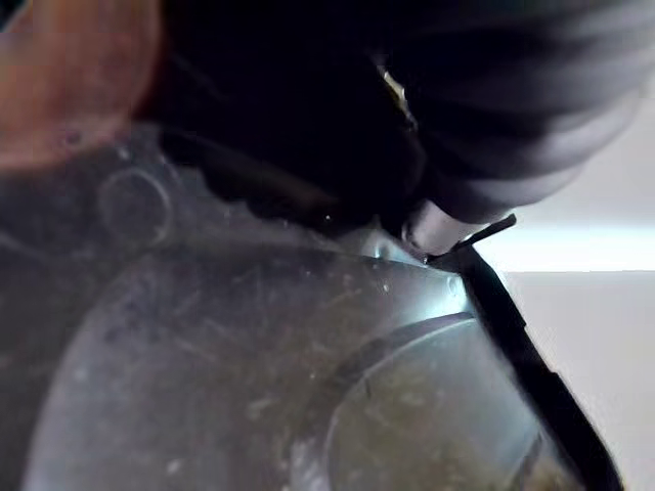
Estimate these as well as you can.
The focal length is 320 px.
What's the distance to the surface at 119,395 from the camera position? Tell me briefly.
Around 6.3 cm.

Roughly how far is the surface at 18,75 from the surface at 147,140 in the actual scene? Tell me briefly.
Looks like 2.5 cm.

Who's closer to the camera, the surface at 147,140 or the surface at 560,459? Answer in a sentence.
It's the surface at 147,140.

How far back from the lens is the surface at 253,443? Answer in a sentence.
It's roughly 7.2 cm from the lens.

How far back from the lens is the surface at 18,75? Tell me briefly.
Looks like 6.4 cm.

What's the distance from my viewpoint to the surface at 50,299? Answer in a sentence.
That's 6.3 cm.

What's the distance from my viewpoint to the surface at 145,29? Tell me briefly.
Close to 6.8 cm.

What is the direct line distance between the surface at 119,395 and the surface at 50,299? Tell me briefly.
Roughly 2.3 cm in a straight line.

